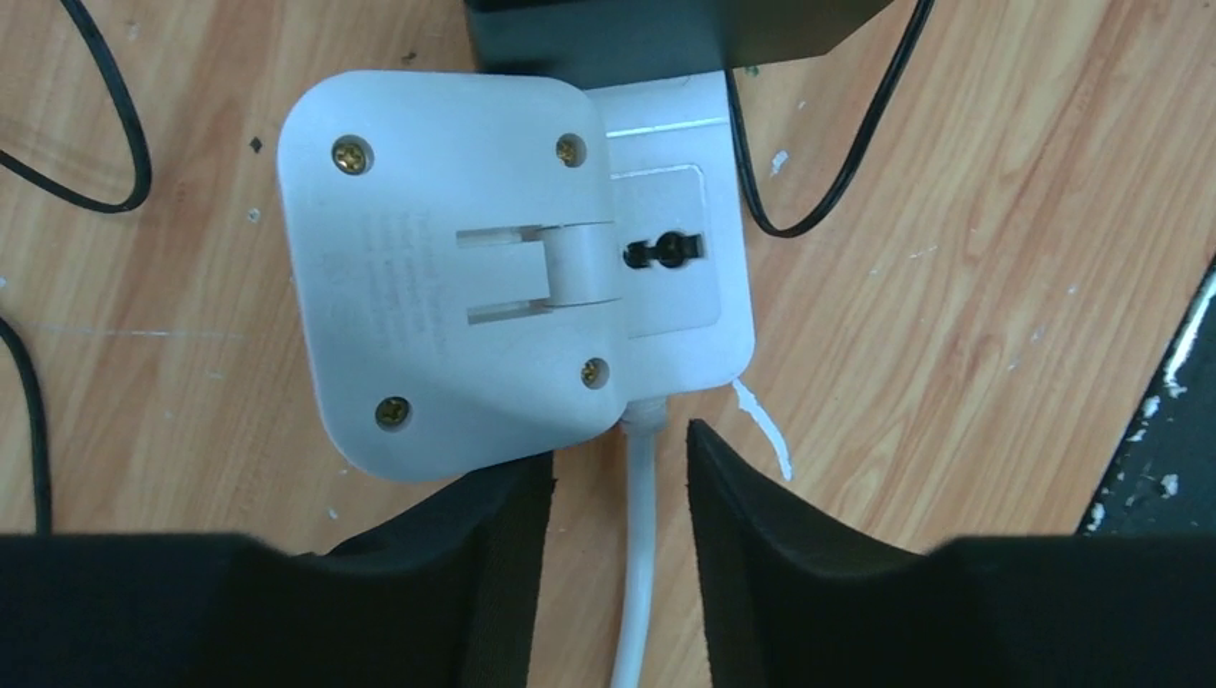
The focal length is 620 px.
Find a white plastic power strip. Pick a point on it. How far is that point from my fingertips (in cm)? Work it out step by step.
Where the fingertips would meet: at (615, 427), depth ≈ 14.9 cm
White plastic power strip: at (479, 185), depth ≈ 10.1 cm
Ahead = object depth - fingertip depth = 10.1 - 14.9 = -4.8 cm
Right of the fingertips ≈ -2.2 cm
Down from the fingertips ≈ -4.5 cm
Total distance = √(ahead² + right² + down²) = √((-4.8)² + (-2.2)² + (-4.5)²) = 6.9 cm
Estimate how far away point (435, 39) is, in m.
0.14
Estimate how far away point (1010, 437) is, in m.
0.18
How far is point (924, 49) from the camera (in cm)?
16.2
